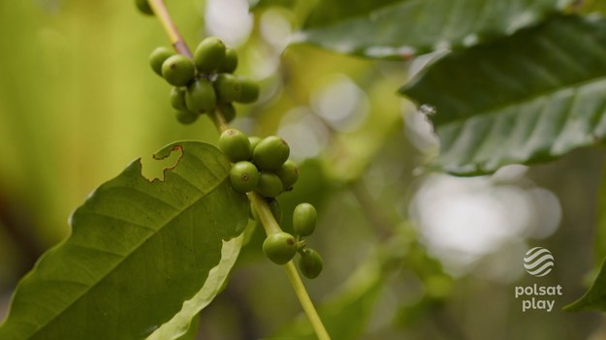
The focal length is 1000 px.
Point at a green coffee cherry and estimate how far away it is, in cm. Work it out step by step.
Position in the image: (271, 153)
Opposite edges: (257, 165), (285, 141)
Apparent size = sqrt((285 - 257)^2 + (165 - 141)^2) = 37 px
True size ≈ 1.3 cm
Distance from the camera = focal length * true size / apparent size = 1000 * 1.3 / 37 = 35.1 cm
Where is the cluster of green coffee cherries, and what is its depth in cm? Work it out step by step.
Position in the image: (272, 183)
Opposite edges: (236, 129), (313, 276)
Apparent size = sqrt((313 - 236)^2 + (276 - 129)^2) = 166 px
True size ≈ 5.9 cm
Distance from the camera = focal length * true size / apparent size = 1000 * 5.9 / 166 = 35.5 cm
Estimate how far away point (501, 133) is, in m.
0.455
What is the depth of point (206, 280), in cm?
35.5
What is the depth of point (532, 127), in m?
0.447
